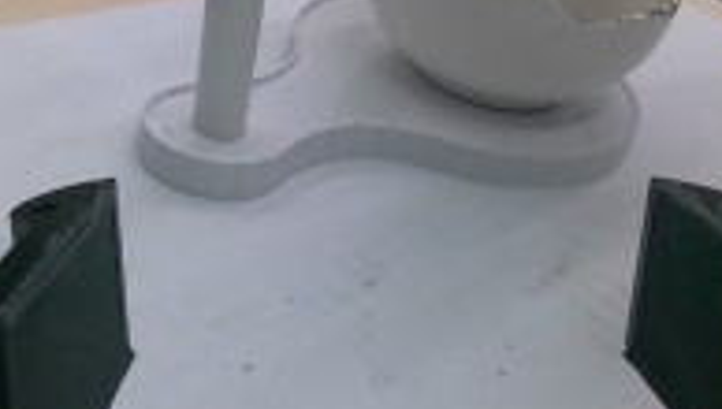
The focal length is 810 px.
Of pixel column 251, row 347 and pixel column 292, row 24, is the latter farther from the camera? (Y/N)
Y

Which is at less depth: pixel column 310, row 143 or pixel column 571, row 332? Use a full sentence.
Comparing pixel column 310, row 143 and pixel column 571, row 332, the smaller distance from the camera belongs to pixel column 571, row 332.

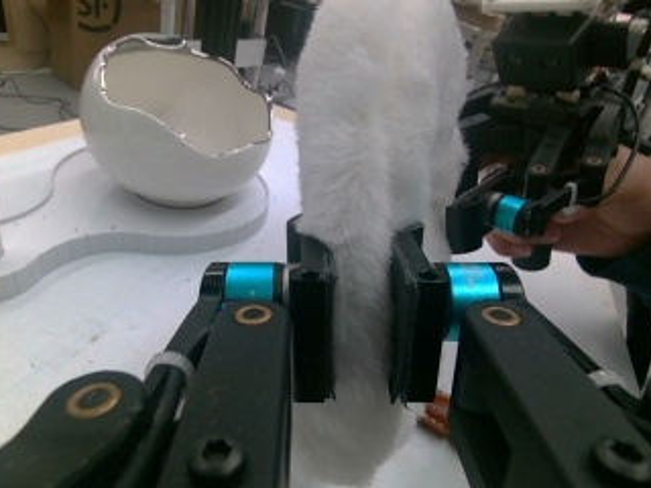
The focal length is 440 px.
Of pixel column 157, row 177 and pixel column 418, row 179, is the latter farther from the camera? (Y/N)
N

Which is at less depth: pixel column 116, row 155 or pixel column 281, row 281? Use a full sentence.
Comparing pixel column 116, row 155 and pixel column 281, row 281, the smaller distance from the camera belongs to pixel column 281, row 281.

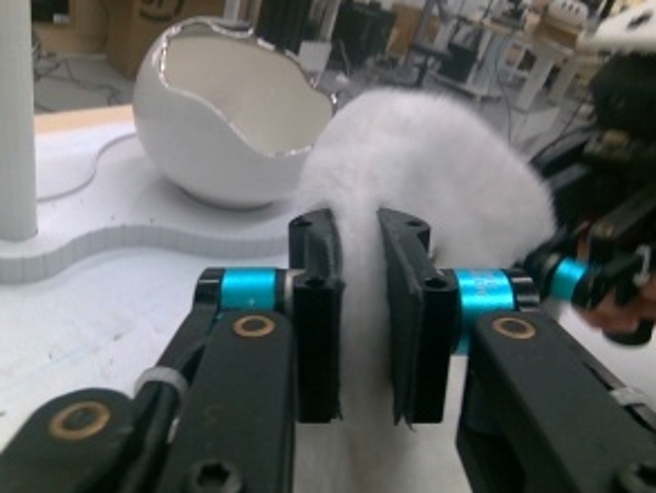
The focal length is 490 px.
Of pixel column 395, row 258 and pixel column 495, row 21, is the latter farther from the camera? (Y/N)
Y

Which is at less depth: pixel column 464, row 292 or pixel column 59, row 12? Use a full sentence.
Comparing pixel column 464, row 292 and pixel column 59, row 12, the smaller distance from the camera belongs to pixel column 464, row 292.

